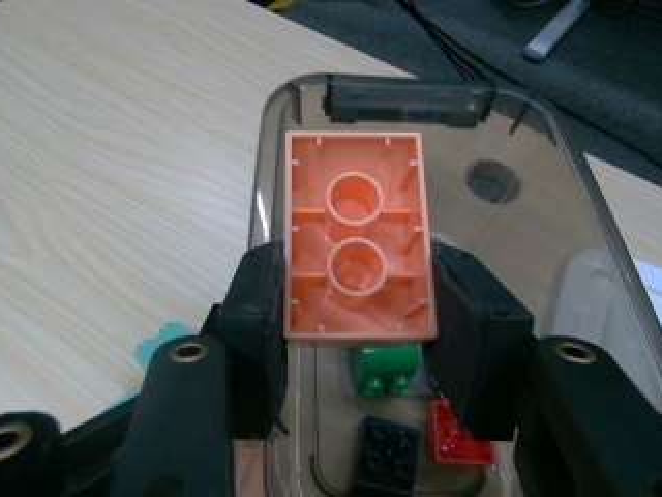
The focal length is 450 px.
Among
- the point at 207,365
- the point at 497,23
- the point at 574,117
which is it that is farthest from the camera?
the point at 497,23

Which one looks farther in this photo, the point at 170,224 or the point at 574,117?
the point at 574,117

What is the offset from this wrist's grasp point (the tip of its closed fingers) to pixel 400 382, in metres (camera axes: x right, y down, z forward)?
(0.035, 0.070, 0.146)

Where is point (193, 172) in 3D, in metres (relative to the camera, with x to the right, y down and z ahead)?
(-0.115, -0.063, 0.371)

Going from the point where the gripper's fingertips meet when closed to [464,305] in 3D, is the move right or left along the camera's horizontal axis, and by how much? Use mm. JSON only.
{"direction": "right", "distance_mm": 18}

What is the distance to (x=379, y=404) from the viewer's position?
28.2cm

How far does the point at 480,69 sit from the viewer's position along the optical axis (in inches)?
58.34

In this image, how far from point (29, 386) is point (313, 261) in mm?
268

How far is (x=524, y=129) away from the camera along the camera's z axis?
0.853 feet

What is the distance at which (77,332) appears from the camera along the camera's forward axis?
11.53 inches

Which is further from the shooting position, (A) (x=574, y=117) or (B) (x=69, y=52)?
(A) (x=574, y=117)

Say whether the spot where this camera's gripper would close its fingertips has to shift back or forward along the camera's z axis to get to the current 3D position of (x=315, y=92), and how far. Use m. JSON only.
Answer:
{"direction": "forward", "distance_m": 0.137}

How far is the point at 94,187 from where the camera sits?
35.6 cm

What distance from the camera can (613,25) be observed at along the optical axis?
167.3 cm

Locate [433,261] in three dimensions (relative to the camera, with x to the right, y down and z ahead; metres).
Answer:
(0.021, 0.003, 0.093)

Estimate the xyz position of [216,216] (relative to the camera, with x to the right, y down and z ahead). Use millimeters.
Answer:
(-90, -25, 349)

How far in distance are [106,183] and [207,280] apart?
0.128 metres

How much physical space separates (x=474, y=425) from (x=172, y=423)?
5.1 centimetres

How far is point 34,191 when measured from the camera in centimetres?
35.0

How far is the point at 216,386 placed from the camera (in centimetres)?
6.0

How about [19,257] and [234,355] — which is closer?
[234,355]

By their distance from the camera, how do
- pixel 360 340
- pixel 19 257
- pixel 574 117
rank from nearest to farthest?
pixel 360 340 → pixel 19 257 → pixel 574 117

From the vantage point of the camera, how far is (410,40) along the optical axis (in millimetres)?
1574

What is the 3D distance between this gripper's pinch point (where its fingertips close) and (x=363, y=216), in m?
0.017

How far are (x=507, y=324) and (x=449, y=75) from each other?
1564 millimetres

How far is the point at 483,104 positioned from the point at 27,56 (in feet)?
1.449

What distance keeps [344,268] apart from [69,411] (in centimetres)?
25.3
